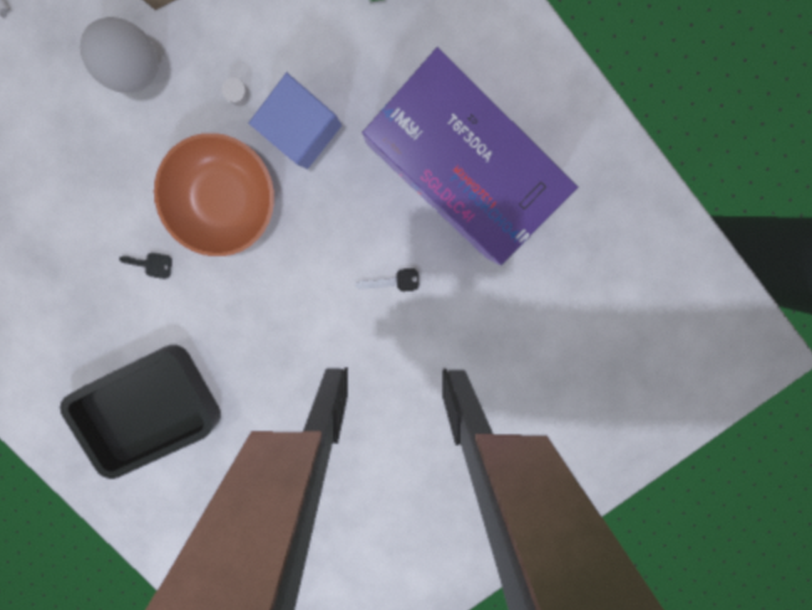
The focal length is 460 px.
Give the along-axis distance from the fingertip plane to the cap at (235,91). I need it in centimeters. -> 21.1 cm or so.
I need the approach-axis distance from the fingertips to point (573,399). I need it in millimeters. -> Approx. 215 mm.
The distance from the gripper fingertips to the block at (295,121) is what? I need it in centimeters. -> Roughly 22.0 cm.
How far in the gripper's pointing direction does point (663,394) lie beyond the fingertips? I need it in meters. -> Still 0.214 m.
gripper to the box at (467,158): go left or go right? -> Easy: right.
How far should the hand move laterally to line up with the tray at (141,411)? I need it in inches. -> Something like 8.3 in left.
